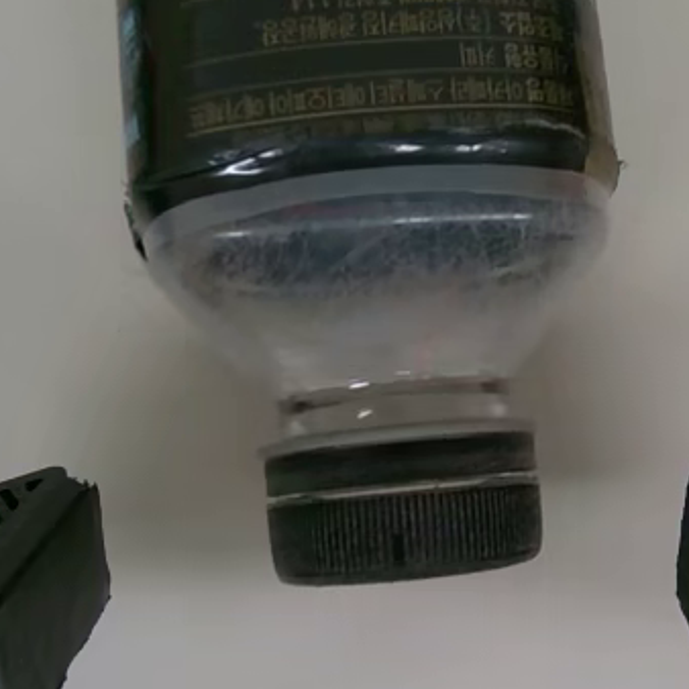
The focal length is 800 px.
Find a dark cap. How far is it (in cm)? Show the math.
Location: (427, 506)
Endpoints: (269, 522), (539, 497)
Size in the image = sqrt((539 - 269)**2 + (522 - 497)**2) = 271 px
Real size ~ 3.9 cm
Depth = focal length * real size / size in the image = 800 * 3.9 / 271 = 11.5 cm
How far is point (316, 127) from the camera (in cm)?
9.5
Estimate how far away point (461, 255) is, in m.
0.103
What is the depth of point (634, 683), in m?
0.153
